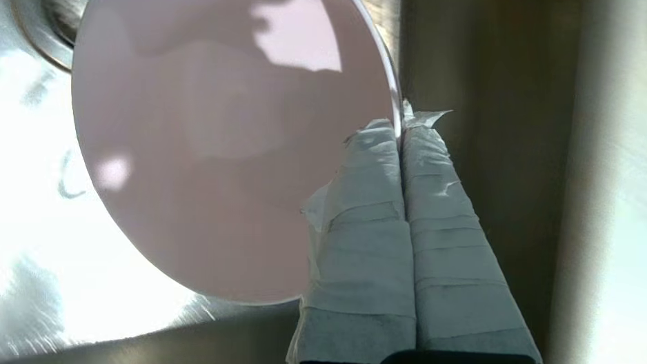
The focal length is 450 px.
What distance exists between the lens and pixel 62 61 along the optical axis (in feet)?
1.117

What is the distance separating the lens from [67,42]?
33.7cm

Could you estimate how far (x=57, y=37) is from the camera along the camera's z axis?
33.4 centimetres

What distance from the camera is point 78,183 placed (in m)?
0.369

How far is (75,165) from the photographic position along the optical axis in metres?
0.365

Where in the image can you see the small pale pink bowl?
(219, 114)
